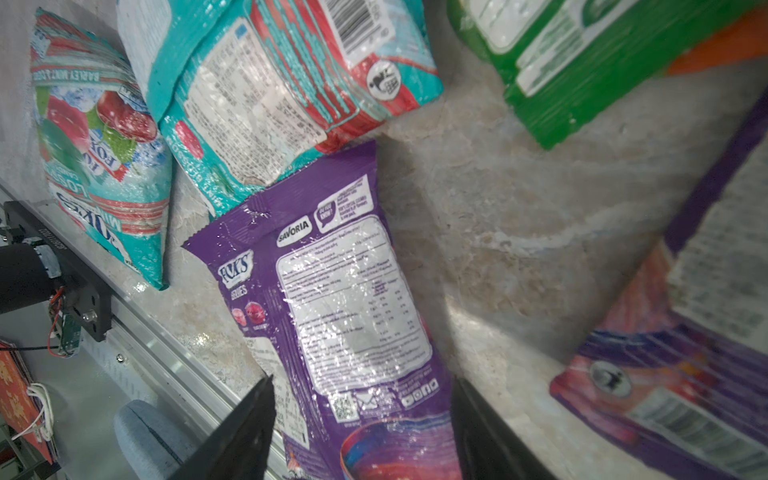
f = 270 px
Q: Can you confirm the jaws are lined up with the purple packet @ (x=297, y=254) to within 0.9 inches? Return a boolean.
A: false
Q: Which way is the colourful packet @ (x=105, y=154), left or right of the gripper jaws? Reply in plain English.
A: Should be left.
Q: Give the along-axis distance from the fingertip plane to the colourful packet @ (x=105, y=154). (Unit: inches) Reply in plain English.
A: 4.4 inches more.
Q: how far do I still have to push forward to be even with the purple packet @ (x=297, y=254)
(Unit: inches) Reply in plain English.
A: The purple packet @ (x=297, y=254): 1.8 inches.
